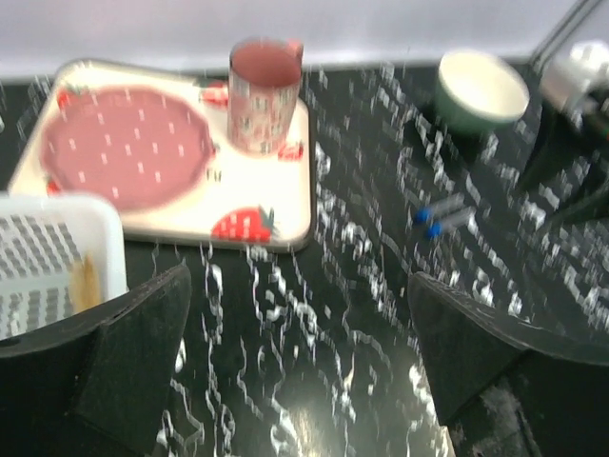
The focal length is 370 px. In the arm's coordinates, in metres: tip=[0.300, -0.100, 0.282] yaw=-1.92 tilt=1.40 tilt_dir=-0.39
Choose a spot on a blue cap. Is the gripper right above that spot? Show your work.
Blue cap: pixel (434, 230)
Going straight down, the gripper lands at: (249, 382)
Error right in the picture ~ 0.235 m
Error up in the picture ~ 0.203 m
Picture right, in the arm's axes = (cos(yaw), sin(yaw)) = (cos(-1.92), sin(-1.92)) = (-0.342, -0.940)
Picture up, in the arm's axes = (-sin(yaw), cos(yaw)) = (0.940, -0.342)
Move = error right * picture right + error up * picture up = 0.235 * (-0.342, -0.940) + 0.203 * (0.940, -0.342) = (0.110, -0.290) m
New position = tip + move = (0.300, -0.100) + (0.110, -0.290) = (0.410, -0.390) m
Length of the move = sqrt(0.110**2 + (-0.290)**2) = 0.310 m
Lined up (within 0.02 m)? 0.310 >= 0.02, so no
